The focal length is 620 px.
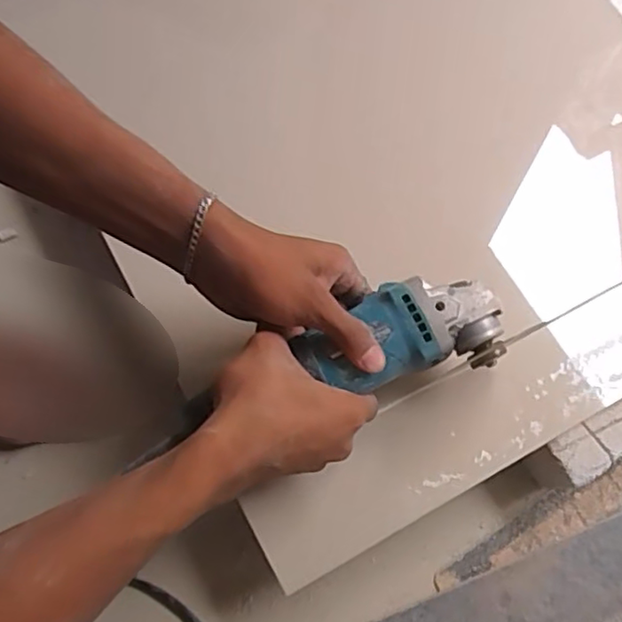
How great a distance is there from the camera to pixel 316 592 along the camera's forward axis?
1.718 ft

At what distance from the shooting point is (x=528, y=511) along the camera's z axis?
55.2cm

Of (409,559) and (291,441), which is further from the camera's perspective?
(409,559)

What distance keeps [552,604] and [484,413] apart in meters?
0.184

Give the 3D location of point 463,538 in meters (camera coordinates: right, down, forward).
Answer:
(0.140, 0.209, 0.543)

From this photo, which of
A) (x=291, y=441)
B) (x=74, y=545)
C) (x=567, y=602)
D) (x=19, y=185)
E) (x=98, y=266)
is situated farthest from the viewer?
(x=98, y=266)

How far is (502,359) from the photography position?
531mm

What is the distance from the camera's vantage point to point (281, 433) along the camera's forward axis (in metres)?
0.392

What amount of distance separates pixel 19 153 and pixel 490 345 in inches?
13.21

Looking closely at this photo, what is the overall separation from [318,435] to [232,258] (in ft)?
0.423

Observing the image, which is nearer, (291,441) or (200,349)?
(291,441)

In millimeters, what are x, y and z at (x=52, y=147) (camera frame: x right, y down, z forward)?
(-156, -97, 416)

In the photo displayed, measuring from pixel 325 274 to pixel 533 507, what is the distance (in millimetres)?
306

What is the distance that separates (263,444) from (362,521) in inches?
5.67

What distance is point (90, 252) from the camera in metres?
0.681

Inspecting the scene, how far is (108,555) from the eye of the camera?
34.3cm

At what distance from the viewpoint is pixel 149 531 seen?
35.3 cm

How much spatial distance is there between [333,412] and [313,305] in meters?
0.073

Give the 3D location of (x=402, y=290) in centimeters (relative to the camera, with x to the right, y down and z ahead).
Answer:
(6.8, -1.4, 45.8)

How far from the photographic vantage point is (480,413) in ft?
1.678

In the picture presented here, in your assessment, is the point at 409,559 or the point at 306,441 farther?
the point at 409,559

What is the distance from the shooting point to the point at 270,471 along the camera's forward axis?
399mm

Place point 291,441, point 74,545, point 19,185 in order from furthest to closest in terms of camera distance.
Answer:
point 19,185 > point 291,441 > point 74,545
